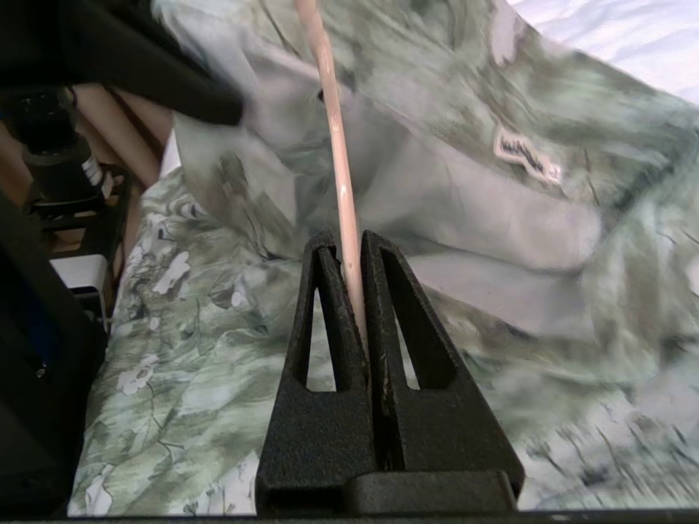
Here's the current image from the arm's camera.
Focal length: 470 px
Operator: Ranking the spot at (67, 456) and the spot at (130, 499) by distance from the camera, which comes out farther?
Robot: That's the spot at (67, 456).
Operator: Please tell me whether the spot at (135, 221) or the spot at (698, 380) is farther from the camera.
Robot: I think the spot at (135, 221).
Operator: Okay, the spot at (154, 485) versus the spot at (167, 188): which one's closer to the camera?
Robot: The spot at (154, 485), it seems.
Operator: The spot at (266, 360) — depth?
Robot: Its depth is about 0.341 metres.
Operator: In the actual world, the spot at (698, 380) is how far from the spot at (266, 360)?
Robot: That's roughly 0.251 metres.
